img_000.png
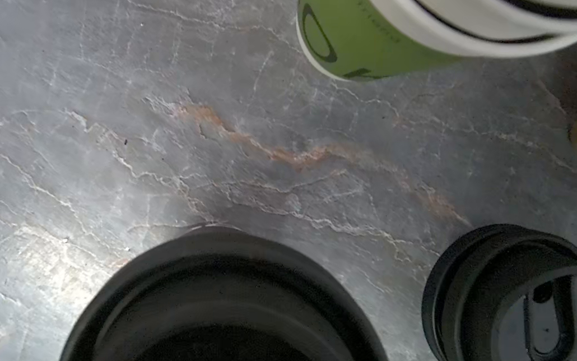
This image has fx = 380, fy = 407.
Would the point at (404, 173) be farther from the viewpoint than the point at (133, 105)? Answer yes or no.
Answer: Yes
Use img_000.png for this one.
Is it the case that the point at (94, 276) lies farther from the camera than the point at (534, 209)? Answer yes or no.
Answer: No
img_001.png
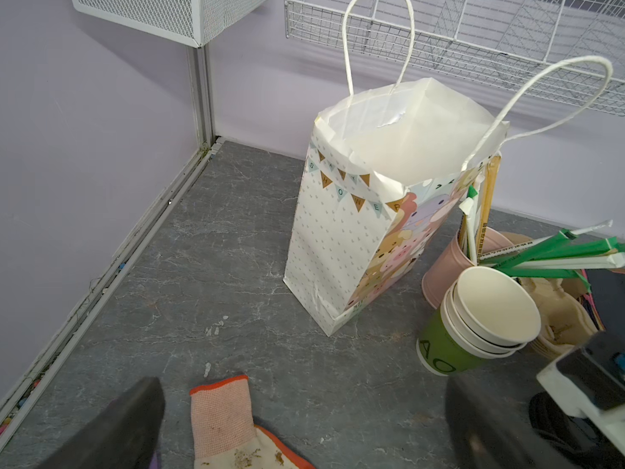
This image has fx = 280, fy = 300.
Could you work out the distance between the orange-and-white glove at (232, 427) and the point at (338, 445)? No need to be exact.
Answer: About 126 millimeters
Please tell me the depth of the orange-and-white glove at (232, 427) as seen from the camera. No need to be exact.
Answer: About 310 millimeters
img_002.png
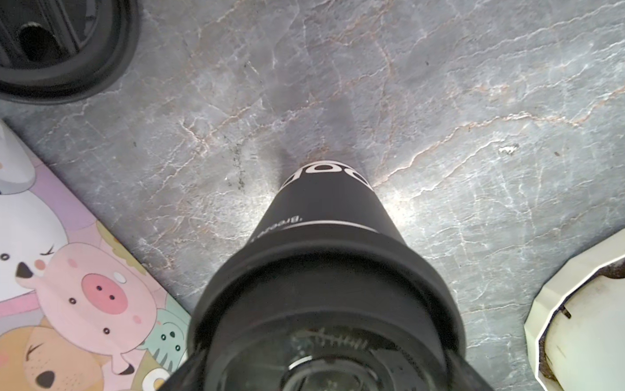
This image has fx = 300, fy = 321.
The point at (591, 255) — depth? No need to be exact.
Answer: About 196 millimeters
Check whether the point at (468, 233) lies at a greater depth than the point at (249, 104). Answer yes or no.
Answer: Yes
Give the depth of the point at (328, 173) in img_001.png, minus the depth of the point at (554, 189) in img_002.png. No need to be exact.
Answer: 92 millimeters
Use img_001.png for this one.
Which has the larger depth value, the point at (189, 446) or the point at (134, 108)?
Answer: The point at (134, 108)
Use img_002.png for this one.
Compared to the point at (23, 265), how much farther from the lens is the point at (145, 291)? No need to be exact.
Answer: About 54 millimeters
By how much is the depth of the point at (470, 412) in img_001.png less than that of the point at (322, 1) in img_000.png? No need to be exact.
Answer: 65 millimeters
